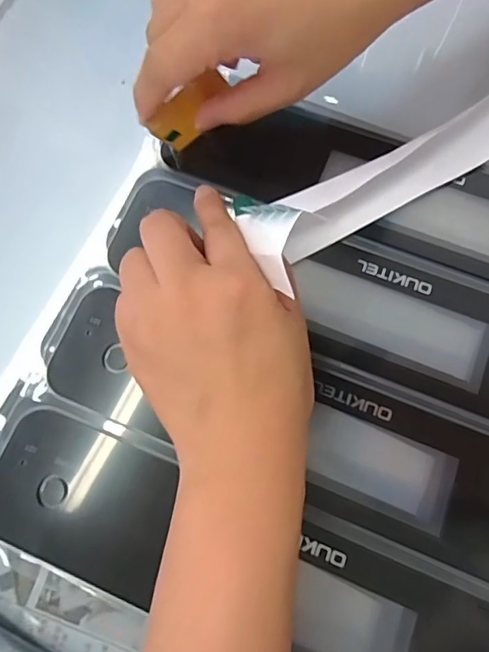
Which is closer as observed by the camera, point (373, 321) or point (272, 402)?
point (272, 402)

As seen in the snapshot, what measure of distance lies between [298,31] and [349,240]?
112mm

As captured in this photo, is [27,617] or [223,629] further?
[27,617]

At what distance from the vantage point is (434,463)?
9.25 inches

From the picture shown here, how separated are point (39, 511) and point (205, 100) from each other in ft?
0.747

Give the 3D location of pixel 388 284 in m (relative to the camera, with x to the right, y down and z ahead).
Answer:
(0.082, -0.026, 0.252)

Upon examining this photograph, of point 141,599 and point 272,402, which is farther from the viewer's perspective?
point 141,599

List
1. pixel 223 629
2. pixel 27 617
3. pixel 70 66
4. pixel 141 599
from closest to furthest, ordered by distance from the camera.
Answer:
1. pixel 223 629
2. pixel 141 599
3. pixel 27 617
4. pixel 70 66

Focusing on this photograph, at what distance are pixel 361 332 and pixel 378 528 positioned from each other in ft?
0.316

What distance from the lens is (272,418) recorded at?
20.1 cm

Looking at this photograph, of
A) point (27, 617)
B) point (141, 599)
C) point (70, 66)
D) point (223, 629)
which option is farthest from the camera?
point (70, 66)

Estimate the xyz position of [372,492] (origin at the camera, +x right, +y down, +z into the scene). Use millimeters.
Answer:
(66, 80, 237)

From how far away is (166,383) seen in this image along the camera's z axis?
211 millimetres

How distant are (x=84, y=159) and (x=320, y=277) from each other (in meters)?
0.370

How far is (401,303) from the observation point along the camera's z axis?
0.823ft

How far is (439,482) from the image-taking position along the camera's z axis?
233 mm

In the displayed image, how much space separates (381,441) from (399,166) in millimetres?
150

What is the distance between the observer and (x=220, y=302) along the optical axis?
0.651 ft

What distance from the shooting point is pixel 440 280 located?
24.7cm

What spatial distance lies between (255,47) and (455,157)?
0.135 m

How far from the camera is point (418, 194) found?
25.4cm

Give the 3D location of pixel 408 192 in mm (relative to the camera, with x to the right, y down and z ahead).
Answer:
(97, -79, 254)

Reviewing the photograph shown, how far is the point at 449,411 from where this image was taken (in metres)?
0.239
